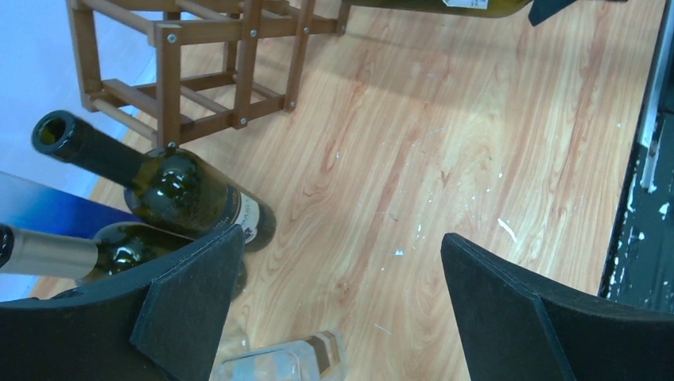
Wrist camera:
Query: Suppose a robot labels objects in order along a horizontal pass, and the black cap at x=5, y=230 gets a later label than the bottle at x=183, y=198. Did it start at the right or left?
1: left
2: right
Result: 2
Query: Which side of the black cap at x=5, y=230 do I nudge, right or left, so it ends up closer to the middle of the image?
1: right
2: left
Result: 2
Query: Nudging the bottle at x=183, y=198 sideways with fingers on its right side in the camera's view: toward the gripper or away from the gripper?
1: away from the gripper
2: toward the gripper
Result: 1
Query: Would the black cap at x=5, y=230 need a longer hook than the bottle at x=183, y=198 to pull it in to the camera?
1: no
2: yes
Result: 1
